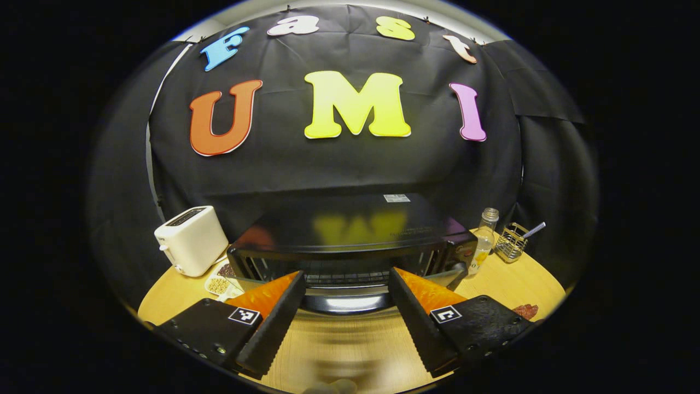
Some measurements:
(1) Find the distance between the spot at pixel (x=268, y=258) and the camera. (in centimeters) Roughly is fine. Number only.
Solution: 17
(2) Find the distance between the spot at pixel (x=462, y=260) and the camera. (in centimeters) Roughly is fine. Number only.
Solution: 17
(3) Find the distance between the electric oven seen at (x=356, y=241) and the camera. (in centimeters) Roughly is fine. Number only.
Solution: 19
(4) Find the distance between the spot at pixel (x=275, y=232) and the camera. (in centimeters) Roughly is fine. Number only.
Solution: 21
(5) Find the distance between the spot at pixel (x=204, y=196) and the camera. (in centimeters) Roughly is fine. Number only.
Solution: 46
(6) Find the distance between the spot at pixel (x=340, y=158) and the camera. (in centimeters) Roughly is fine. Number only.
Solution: 49
